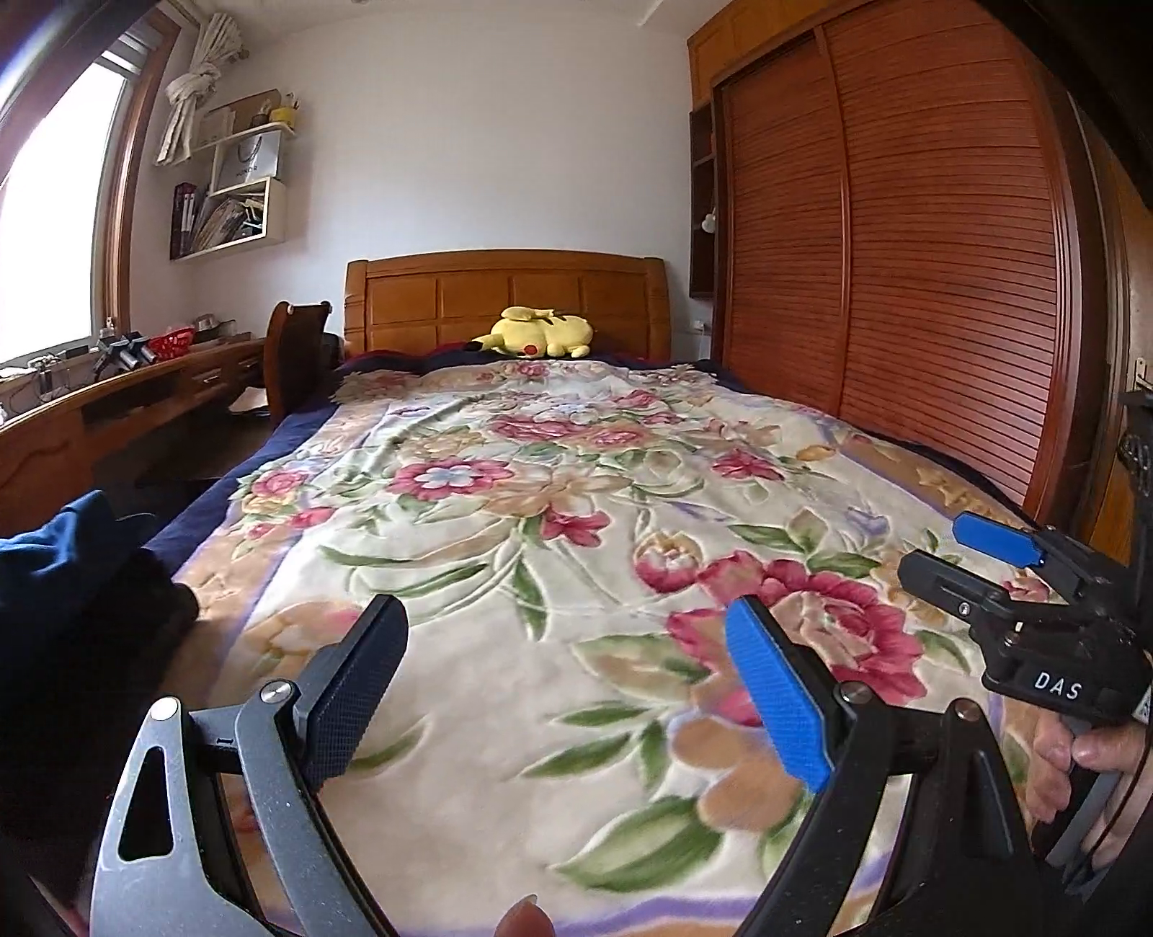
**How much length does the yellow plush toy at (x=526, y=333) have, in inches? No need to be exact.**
About 15in.

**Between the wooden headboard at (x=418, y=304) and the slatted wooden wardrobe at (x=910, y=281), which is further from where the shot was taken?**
the wooden headboard

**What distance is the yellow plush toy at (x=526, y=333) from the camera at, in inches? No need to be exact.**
Approximately 63in.

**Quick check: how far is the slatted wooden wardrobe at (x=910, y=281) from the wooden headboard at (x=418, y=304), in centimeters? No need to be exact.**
Roughly 172cm.

